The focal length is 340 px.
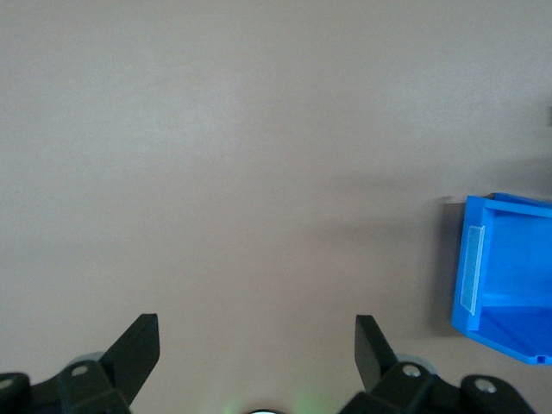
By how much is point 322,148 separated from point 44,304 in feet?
1.902

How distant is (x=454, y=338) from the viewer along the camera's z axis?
1.982ft

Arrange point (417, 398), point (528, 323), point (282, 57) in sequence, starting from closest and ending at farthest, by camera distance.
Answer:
point (417, 398) < point (282, 57) < point (528, 323)

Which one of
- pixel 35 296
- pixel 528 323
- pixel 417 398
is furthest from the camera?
pixel 35 296

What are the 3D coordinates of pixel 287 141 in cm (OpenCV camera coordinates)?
(1.5, -11.3, 55.1)

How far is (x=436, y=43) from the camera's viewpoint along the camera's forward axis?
0.517 metres

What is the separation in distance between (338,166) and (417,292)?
0.267 meters

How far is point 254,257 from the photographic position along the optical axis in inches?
23.19

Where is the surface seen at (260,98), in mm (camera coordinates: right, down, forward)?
(-29, -181, 540)

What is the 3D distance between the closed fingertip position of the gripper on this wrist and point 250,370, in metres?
0.527

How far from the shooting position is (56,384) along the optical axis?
10.6 centimetres

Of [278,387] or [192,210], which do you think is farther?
[278,387]

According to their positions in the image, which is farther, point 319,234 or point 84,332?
point 84,332

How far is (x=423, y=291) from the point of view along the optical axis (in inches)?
23.25

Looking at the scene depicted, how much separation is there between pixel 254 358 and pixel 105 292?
301mm

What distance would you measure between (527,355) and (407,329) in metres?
0.176

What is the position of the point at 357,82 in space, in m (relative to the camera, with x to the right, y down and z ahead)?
(0.126, -0.205, 0.531)

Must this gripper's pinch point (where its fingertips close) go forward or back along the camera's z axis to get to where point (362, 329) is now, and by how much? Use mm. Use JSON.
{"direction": "back", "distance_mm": 27}

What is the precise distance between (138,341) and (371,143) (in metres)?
0.492

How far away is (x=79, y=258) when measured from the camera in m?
0.596

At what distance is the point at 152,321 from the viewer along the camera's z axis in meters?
0.147

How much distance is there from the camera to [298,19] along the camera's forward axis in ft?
1.693

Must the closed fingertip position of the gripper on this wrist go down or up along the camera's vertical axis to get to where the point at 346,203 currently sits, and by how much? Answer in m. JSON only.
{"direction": "up", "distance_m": 0.075}

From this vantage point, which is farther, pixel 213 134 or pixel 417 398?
pixel 213 134

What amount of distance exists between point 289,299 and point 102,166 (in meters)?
0.398

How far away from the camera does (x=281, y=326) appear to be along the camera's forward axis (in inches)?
24.09

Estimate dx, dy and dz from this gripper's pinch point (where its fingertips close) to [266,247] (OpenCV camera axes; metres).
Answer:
(-0.010, 0.001, 0.421)
